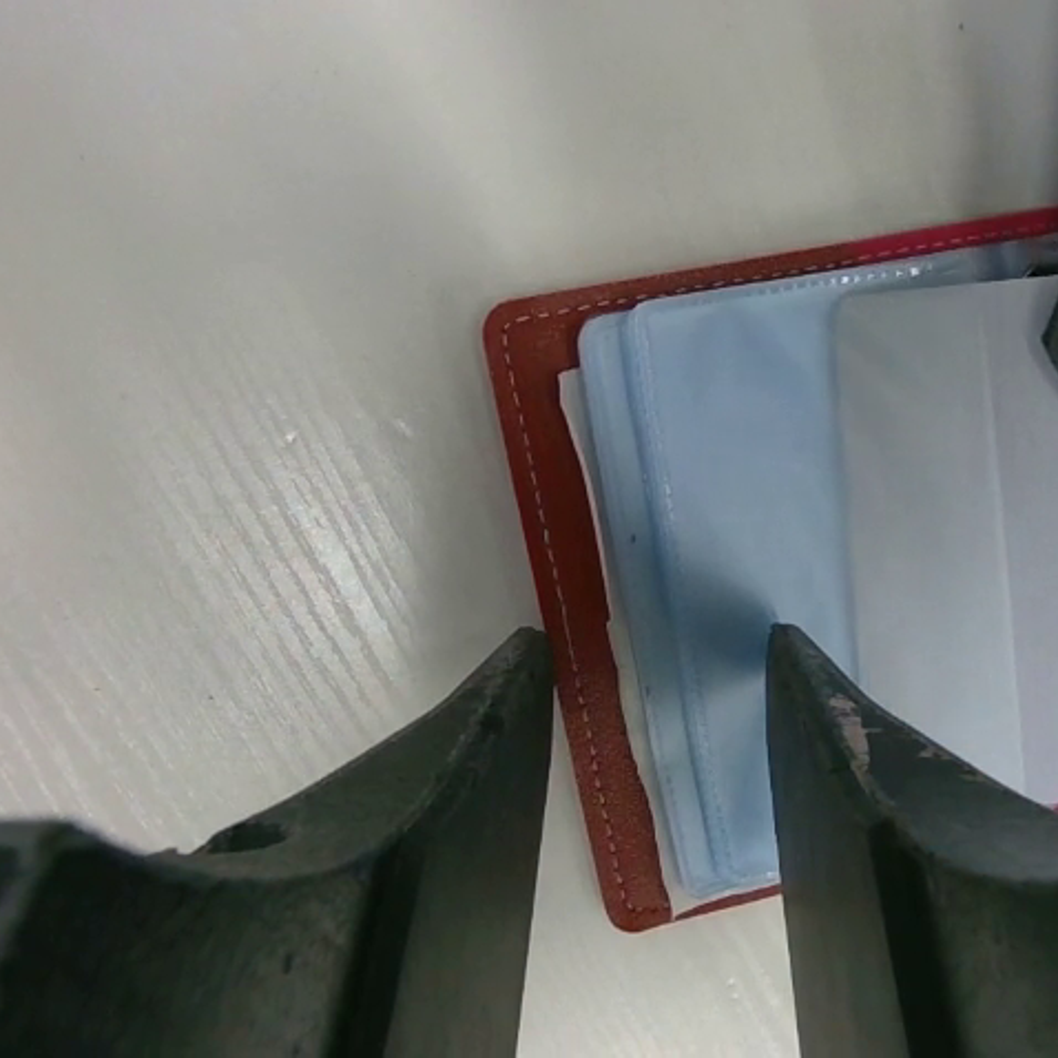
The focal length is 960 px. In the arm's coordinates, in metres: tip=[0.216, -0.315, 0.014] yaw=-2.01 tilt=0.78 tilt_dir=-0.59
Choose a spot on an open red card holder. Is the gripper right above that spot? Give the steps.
Open red card holder: pixel (547, 505)
Where the gripper would land: (657, 649)
Error right in the picture ≈ -0.016 m
Error up in the picture ≈ 0.023 m
Picture right, in the arm's axes = (cos(yaw), sin(yaw)) = (cos(-2.01), sin(-2.01)) = (-0.425, -0.905)
Picture up, in the arm's axes = (-sin(yaw), cos(yaw)) = (0.905, -0.425)
Move = error right × picture right + error up × picture up = -0.016 × (-0.425, -0.905) + 0.023 × (0.905, -0.425) = (0.028, 0.005) m
Target = tip + move = (0.216, -0.315) + (0.028, 0.005) = (0.244, -0.310) m
Distance to move = √(0.028² + 0.005²) = 0.028 m
Lined up (within 0.02 m)? 0.028 ≥ 0.02, so no
